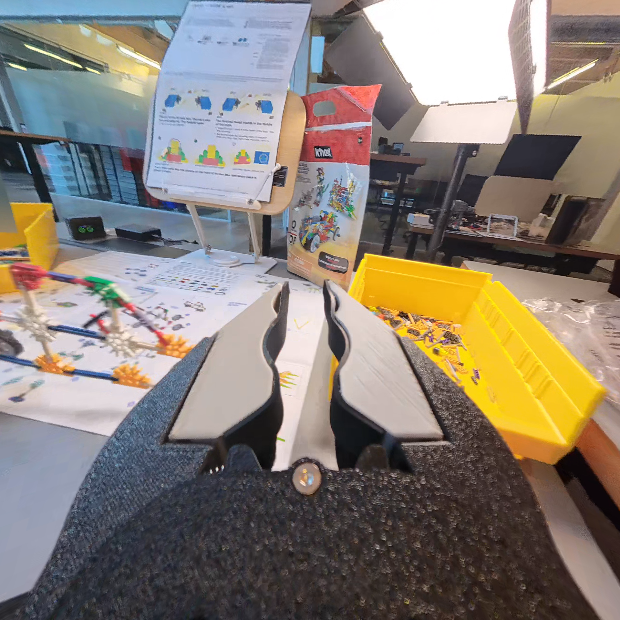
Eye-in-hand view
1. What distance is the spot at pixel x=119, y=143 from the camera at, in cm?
Approx. 426.4cm.
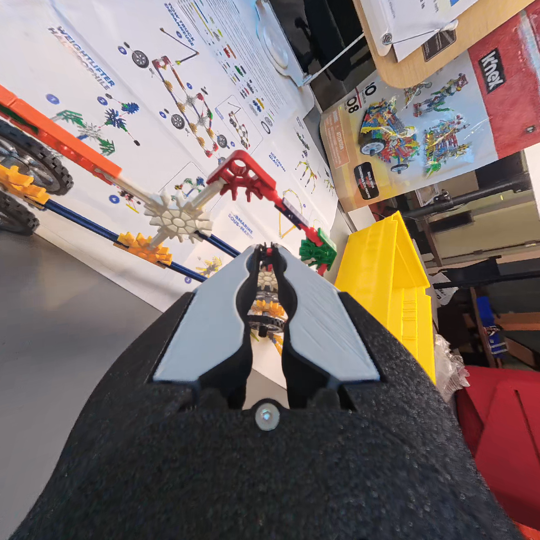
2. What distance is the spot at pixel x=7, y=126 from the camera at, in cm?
Approx. 9.5cm.
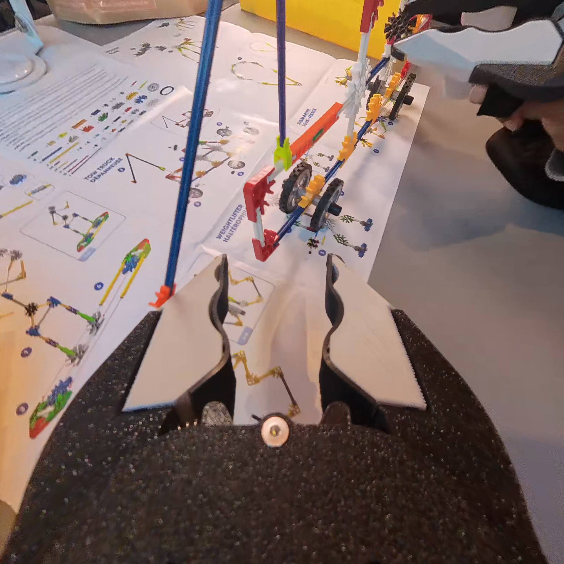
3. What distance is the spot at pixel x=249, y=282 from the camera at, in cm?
Approx. 19.4cm.
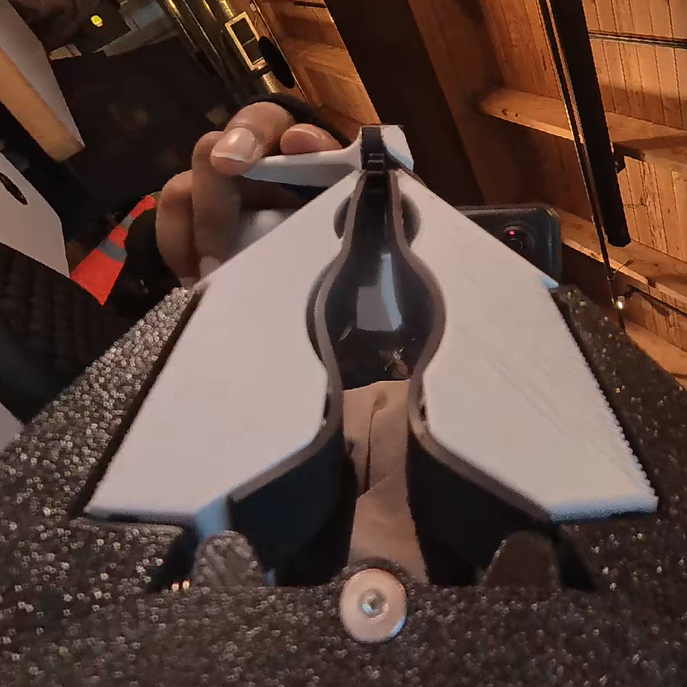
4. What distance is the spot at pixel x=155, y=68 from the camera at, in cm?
Approx. 123.4cm.
